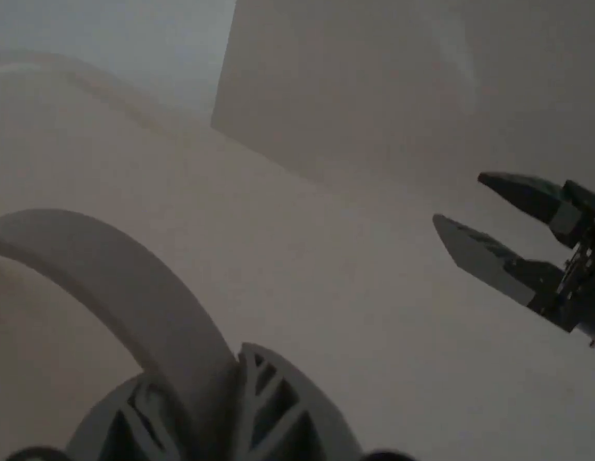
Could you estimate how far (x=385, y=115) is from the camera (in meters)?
0.562

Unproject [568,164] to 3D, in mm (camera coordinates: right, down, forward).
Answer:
(257, -61, 486)

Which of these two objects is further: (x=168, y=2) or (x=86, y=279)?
(x=168, y=2)

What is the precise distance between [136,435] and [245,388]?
0.027m

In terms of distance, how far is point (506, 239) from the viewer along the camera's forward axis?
0.541 meters

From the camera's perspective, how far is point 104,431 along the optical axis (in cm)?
8.6

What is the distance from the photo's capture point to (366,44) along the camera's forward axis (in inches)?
21.41

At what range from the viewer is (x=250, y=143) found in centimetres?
66.5

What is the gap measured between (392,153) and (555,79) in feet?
0.578

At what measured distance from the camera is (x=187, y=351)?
112 mm

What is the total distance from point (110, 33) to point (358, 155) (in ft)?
0.998

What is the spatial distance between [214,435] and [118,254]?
0.048m

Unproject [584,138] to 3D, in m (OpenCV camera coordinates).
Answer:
(0.266, -0.084, 0.471)

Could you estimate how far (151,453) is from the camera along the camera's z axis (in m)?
0.085

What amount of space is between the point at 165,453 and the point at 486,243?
287mm

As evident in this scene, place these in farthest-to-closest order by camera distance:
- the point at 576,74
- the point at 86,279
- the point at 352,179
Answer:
the point at 352,179 → the point at 576,74 → the point at 86,279

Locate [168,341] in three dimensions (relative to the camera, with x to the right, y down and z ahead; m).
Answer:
(-0.028, 0.025, 0.109)

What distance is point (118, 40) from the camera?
47.6 centimetres

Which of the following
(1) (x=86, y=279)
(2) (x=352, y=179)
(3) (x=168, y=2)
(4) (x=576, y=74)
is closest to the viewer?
(1) (x=86, y=279)

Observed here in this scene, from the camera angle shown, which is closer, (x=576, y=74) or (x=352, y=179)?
(x=576, y=74)

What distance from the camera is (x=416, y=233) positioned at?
1.944ft
